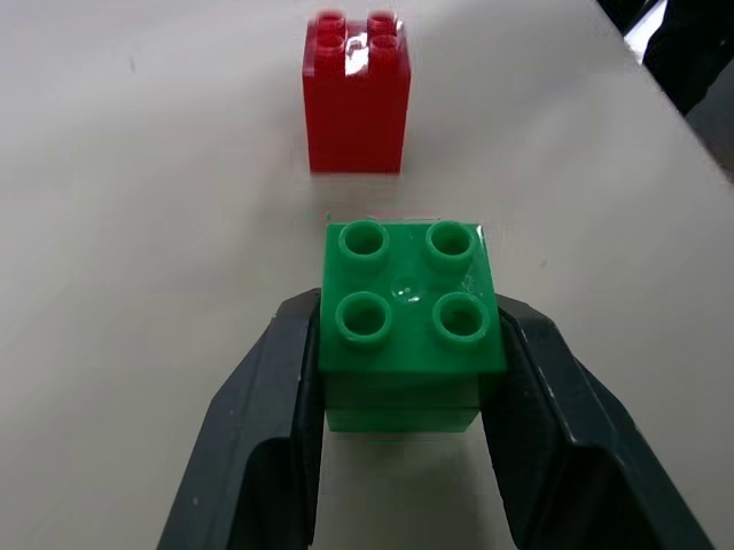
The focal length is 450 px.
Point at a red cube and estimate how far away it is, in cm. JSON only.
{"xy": [354, 89], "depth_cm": 14.2}
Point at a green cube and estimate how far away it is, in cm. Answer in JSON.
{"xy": [410, 321], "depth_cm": 7.9}
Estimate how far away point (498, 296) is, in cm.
9.0
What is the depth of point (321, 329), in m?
0.08
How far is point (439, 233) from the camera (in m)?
0.09
